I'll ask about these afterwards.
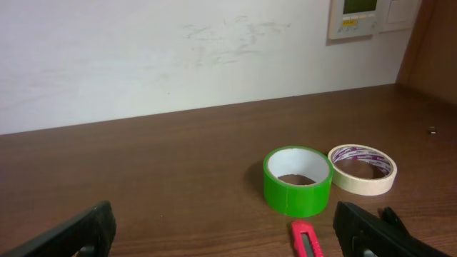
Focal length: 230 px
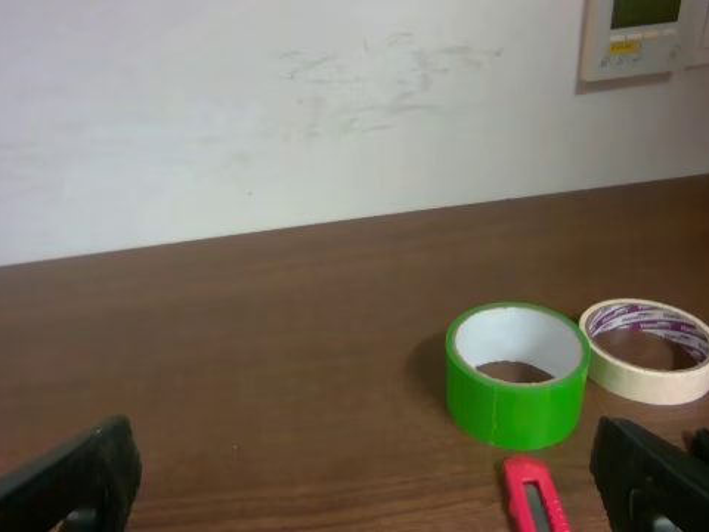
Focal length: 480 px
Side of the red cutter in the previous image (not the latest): right.
